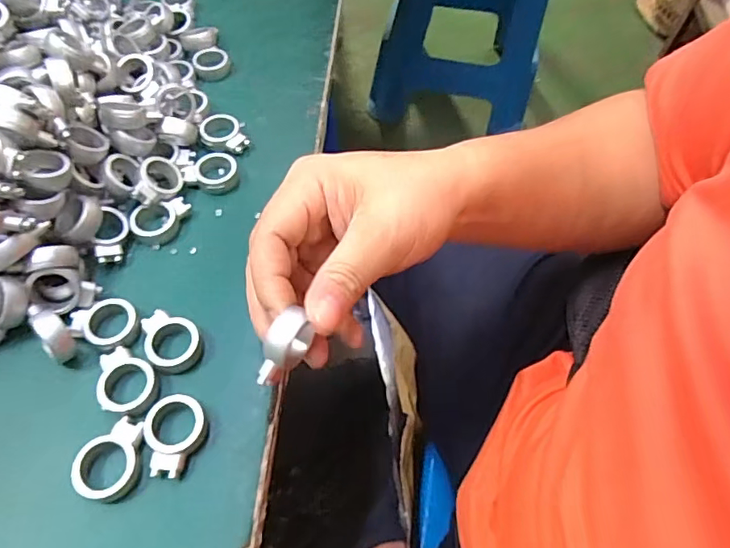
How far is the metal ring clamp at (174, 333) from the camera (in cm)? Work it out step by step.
Opposite edges: (164, 312), (164, 373)
True size ≈ 3.1 cm
Size in pixels = 373 - 312 = 61 px
Focal length ≈ 520 px
Depth = focal length · true size / size in pixels = 520 · 3.1 / 61 = 26.4 cm
